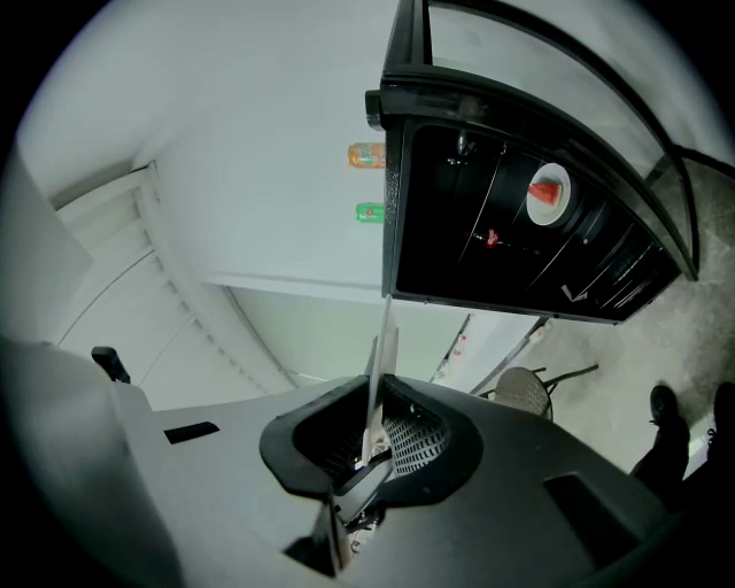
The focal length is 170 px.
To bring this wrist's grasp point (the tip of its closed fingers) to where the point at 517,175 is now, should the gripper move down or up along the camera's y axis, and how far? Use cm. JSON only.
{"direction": "up", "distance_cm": 36.7}

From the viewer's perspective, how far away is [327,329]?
54.59 inches

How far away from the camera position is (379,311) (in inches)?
45.46

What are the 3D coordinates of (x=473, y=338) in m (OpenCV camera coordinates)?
(0.719, 0.331, 1.161)

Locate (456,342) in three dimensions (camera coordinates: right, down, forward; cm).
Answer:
(69.3, 42.7, 138.8)

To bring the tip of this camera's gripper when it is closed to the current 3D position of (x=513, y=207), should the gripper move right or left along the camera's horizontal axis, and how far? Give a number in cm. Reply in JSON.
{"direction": "right", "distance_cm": 40.6}

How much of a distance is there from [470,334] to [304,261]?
4.052ft

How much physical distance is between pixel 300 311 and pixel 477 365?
1.49 m

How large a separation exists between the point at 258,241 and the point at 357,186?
604 millimetres

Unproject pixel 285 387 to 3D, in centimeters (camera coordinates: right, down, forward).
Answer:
(-157.0, 163.8, 259.5)

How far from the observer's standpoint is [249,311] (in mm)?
1482

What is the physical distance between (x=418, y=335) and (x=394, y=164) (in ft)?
4.03

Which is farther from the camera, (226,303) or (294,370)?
(294,370)

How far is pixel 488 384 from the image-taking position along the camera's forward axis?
1.39 meters

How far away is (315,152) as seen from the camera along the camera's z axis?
0.51 m

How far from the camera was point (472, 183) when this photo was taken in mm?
383

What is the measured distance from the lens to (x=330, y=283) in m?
0.90

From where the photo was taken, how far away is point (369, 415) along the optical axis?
3.88 inches

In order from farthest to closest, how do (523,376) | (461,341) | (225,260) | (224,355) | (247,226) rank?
(224,355)
(461,341)
(225,260)
(247,226)
(523,376)

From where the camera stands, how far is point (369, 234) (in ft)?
2.31

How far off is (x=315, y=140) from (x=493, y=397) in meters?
1.46

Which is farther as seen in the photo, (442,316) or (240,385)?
(240,385)

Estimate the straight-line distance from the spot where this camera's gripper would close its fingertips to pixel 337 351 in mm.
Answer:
1631

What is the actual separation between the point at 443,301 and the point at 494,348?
40.21 inches

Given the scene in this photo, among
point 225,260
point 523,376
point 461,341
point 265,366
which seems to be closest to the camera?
point 523,376

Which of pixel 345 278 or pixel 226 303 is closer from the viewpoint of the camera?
pixel 345 278

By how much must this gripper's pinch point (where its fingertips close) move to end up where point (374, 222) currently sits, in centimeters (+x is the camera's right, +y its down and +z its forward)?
(0.4, -27.7, 41.7)
